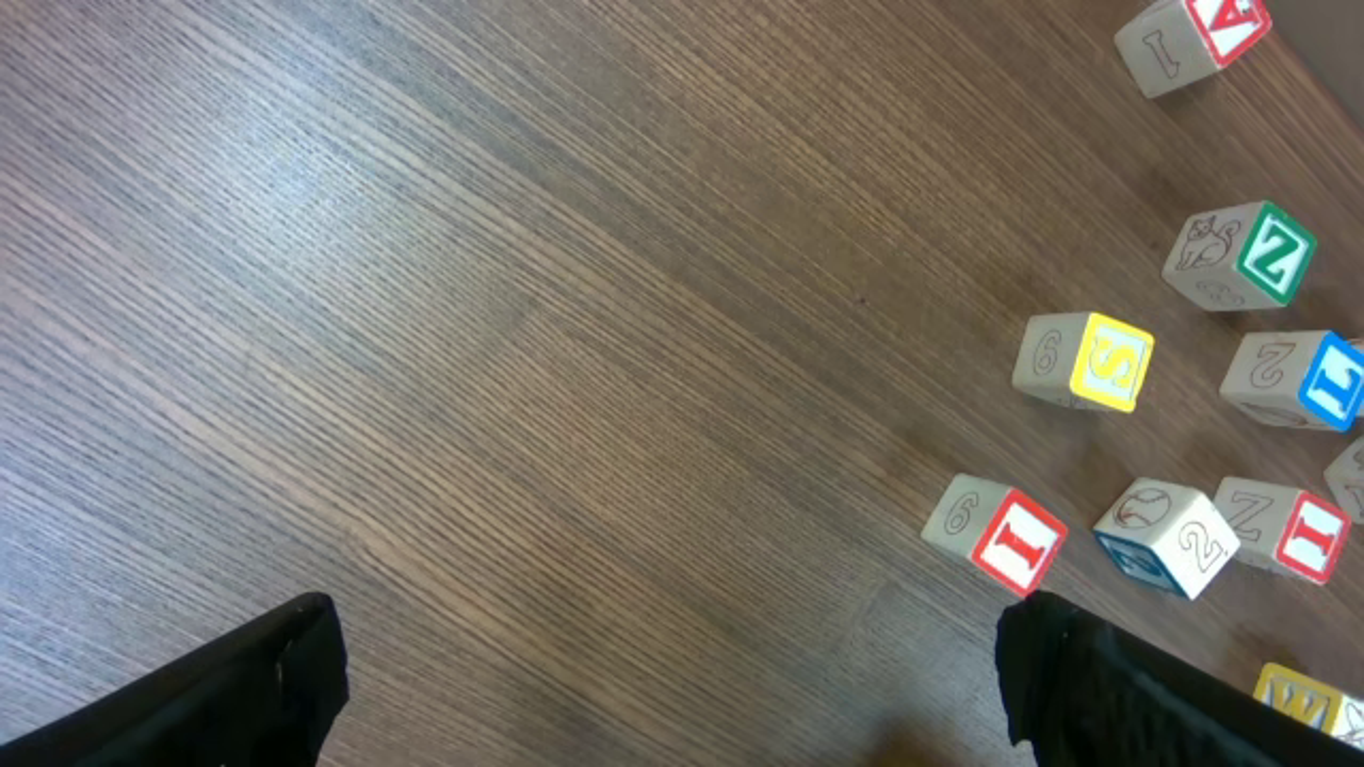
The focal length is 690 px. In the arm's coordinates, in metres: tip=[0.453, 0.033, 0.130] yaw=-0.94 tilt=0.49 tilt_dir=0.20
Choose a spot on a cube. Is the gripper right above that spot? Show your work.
Cube: pixel (1166, 540)
Going straight down, the gripper lands at: (588, 478)
Offset right in the image ≈ 0.209 m
Offset up in the image ≈ -0.023 m
Image right, in the arm's axes = (cos(yaw), sin(yaw)) = (cos(-0.94), sin(-0.94)) = (0.590, -0.808)
Image up, in the arm's axes = (-sin(yaw), cos(yaw)) = (0.808, 0.590)
Move = offset right × image right + offset up × image up = 0.209 × (0.590, -0.808) + (-0.023) × (0.808, 0.590) = (0.105, -0.182) m
Target = tip + move = (0.453, 0.033) + (0.105, -0.182) = (0.558, -0.149) m
Length of the move = √(0.105² + (-0.182)²) = 0.210 m
Lined up (within 0.02 m)? 0.210 ≥ 0.02, so no
